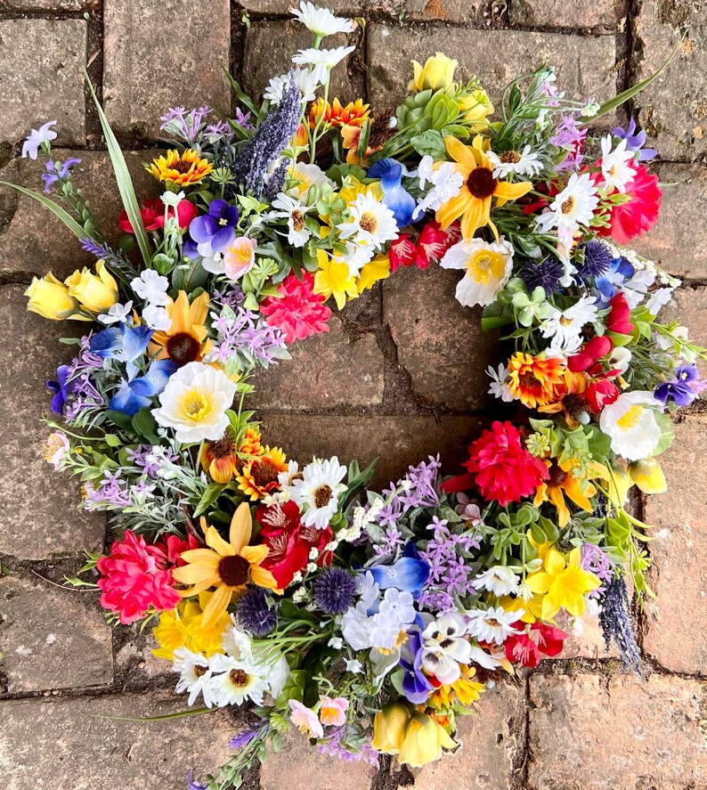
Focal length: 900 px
range to the floral wreath at (317, 529) ... 656 mm
measured depth of the pink carnation at (135, 579) ... 621 mm
the sunflower at (224, 566) depth value ... 652 mm
more distant of the spot at pixel (92, 398) / the spot at pixel (356, 334) ... the spot at pixel (356, 334)
camera depth of the red carnation at (504, 465) ... 661 mm
